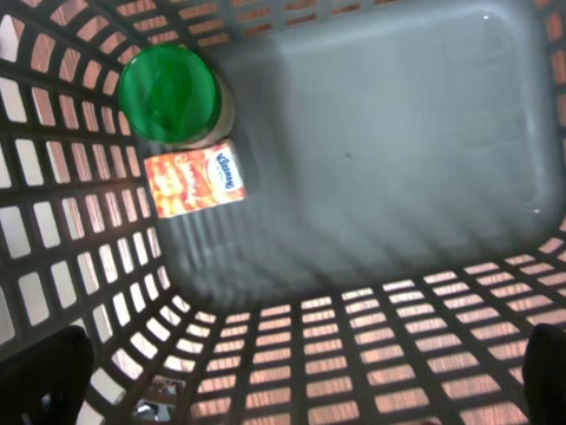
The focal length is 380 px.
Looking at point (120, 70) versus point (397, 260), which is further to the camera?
point (397, 260)

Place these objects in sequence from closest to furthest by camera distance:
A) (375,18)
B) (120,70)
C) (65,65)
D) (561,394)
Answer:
1. (561,394)
2. (65,65)
3. (120,70)
4. (375,18)

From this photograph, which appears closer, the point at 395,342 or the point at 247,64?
the point at 395,342

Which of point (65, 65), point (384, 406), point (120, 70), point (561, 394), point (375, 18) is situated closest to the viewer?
point (561, 394)

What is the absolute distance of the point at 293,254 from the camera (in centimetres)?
35.4

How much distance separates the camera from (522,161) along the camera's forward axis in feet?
1.10

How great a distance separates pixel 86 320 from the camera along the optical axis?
233mm

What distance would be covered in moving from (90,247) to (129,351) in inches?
2.90

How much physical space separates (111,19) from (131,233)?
0.15m

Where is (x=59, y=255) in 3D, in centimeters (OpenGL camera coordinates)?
(-12.8, -2.5, -22.3)

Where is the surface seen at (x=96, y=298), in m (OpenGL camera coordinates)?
(-0.118, -0.054, -0.245)

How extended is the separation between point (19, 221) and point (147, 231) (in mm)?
129

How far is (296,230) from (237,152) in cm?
8.8

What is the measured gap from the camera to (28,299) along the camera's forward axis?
0.20 m

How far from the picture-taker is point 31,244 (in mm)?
205

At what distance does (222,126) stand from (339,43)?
0.419 ft

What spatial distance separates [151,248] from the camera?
1.071 feet

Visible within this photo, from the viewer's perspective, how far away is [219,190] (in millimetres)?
322

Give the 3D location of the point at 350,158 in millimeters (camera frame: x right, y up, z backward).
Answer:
(61, 48, -342)

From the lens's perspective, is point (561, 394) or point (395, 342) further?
point (395, 342)

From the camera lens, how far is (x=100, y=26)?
0.25 m

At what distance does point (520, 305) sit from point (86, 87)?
337mm

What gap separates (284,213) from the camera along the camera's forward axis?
0.35m
